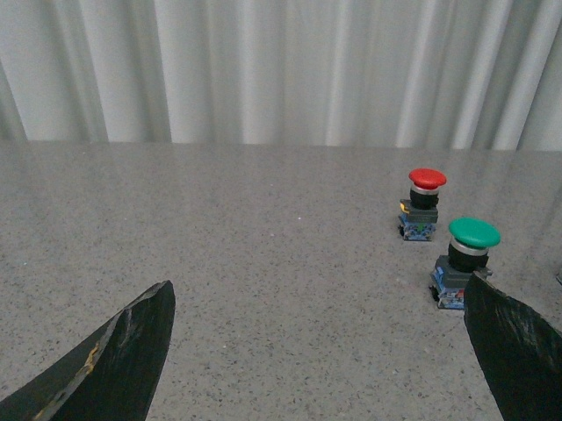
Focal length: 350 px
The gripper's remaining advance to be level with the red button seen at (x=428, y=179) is 0.251 meters.
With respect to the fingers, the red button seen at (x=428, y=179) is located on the right.
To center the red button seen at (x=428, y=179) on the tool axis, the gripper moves 0.142 meters to the right and 0.080 meters down.
